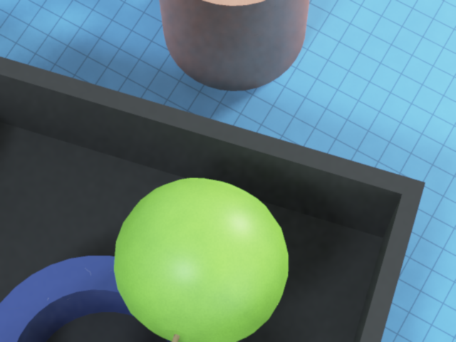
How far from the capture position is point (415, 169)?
0.602 metres

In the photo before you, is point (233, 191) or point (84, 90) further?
point (84, 90)

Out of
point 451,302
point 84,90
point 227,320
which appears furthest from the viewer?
point 451,302

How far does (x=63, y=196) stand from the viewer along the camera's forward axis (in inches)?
23.43

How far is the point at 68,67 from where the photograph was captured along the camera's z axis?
2.042 feet

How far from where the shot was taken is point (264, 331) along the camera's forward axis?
57.1cm

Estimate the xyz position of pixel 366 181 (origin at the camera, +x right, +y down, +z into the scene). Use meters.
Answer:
(0.063, 0.005, 0.521)

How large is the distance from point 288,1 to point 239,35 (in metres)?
0.031

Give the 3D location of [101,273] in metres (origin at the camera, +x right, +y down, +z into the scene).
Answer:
(-0.059, 0.047, 0.532)

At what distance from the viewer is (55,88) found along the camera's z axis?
53.7cm

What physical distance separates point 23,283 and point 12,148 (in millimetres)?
99

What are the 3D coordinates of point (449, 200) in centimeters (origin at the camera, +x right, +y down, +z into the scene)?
(11.5, 1.5, 59.6)

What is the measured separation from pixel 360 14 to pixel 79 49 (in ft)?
0.509

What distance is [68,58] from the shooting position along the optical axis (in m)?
0.624

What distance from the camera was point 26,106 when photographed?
57.2 centimetres

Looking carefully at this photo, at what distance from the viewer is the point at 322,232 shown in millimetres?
588

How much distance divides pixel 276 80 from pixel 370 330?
0.172 metres

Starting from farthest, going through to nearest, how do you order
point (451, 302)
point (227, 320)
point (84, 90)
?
1. point (451, 302)
2. point (84, 90)
3. point (227, 320)

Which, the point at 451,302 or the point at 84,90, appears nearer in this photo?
the point at 84,90

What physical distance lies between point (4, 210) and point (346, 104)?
0.188 m

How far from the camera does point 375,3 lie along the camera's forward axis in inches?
24.95
